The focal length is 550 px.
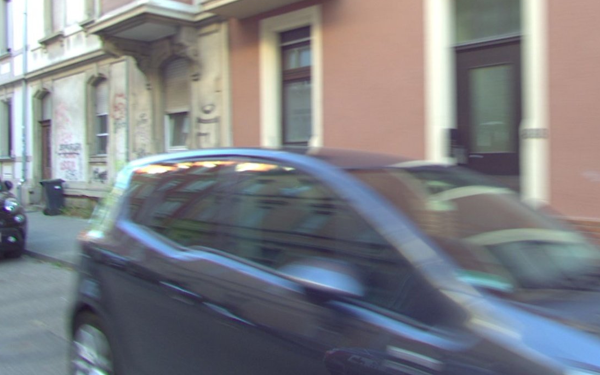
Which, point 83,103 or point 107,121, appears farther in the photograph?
point 83,103

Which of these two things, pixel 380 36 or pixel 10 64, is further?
pixel 10 64

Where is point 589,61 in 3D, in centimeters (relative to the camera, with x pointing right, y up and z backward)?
(292, 123, -511)

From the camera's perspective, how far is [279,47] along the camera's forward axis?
29.7ft

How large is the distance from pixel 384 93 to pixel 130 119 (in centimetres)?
726

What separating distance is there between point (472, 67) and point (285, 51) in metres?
3.64

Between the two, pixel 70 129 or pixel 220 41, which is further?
pixel 70 129

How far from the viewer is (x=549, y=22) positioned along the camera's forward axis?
539 centimetres

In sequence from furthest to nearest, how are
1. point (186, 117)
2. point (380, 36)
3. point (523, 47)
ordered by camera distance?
point (186, 117), point (380, 36), point (523, 47)

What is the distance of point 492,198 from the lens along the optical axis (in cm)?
252

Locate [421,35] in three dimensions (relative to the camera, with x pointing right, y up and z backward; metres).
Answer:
(1.52, 1.85, -6.62)

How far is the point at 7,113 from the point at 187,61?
12425 millimetres

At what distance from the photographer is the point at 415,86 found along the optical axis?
673 cm

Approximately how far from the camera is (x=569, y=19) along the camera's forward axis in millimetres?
5197

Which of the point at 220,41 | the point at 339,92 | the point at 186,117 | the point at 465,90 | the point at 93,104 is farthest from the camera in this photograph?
the point at 93,104

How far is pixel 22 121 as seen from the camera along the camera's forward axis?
17.9 metres

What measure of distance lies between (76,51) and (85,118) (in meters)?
1.81

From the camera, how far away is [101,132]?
1477 centimetres

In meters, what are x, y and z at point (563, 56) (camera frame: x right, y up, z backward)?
(2.71, 1.31, -5.26)

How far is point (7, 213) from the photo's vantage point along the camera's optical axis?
30.5 feet

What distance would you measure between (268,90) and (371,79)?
2.29 meters

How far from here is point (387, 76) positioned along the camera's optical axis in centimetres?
705

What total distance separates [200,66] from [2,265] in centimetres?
444
